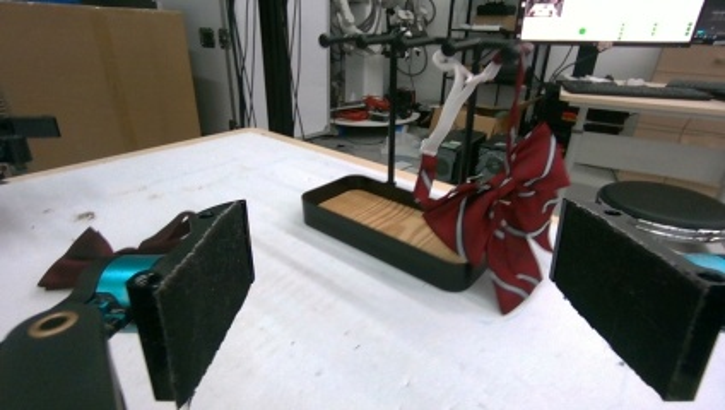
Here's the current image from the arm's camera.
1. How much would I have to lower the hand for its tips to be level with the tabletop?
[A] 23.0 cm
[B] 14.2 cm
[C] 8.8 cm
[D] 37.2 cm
[B] 14.2 cm
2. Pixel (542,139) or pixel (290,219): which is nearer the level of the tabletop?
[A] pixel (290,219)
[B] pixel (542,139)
[A] pixel (290,219)
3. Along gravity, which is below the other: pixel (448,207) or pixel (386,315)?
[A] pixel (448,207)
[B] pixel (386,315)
[B] pixel (386,315)
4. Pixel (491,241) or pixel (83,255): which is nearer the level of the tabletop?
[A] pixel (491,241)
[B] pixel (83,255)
[B] pixel (83,255)
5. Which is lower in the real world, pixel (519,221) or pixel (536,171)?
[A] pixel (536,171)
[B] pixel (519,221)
[B] pixel (519,221)
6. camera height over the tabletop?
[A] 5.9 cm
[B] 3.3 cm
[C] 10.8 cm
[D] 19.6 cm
[D] 19.6 cm
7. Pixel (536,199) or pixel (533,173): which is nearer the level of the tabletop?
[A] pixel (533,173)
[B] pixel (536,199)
[B] pixel (536,199)
